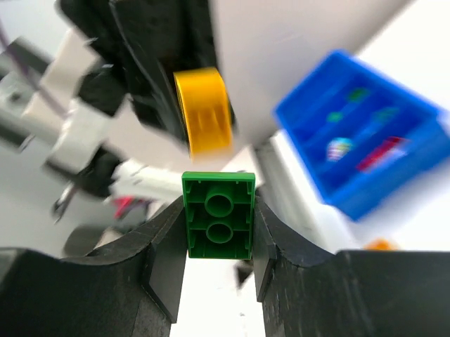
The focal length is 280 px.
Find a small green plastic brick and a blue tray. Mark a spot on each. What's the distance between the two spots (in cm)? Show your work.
Small green plastic brick: pixel (219, 198), depth ≈ 13.2 cm
Blue tray: pixel (344, 101), depth ≈ 59.4 cm
Difference in the image plane ≈ 29.6 cm
Depth difference = 59.4 - 13.2 = 46.2 cm
Distance = √(difference in the image plane² + depth difference²) = √(29.6² + 46.2²) = 54.9 cm
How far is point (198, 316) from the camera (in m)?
0.637
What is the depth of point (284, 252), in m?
0.074
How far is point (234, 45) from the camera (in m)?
0.697
